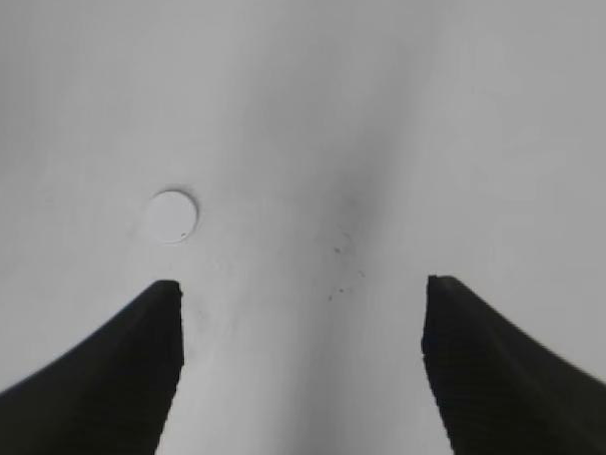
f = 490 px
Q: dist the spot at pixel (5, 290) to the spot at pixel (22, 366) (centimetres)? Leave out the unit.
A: 5.8
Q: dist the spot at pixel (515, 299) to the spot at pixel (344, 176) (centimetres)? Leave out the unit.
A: 17.7
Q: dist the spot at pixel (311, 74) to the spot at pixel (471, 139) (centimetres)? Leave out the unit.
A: 14.3
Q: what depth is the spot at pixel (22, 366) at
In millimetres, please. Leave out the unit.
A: 376
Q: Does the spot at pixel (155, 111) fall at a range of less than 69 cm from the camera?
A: Yes.
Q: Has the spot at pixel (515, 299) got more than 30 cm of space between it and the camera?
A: Yes.
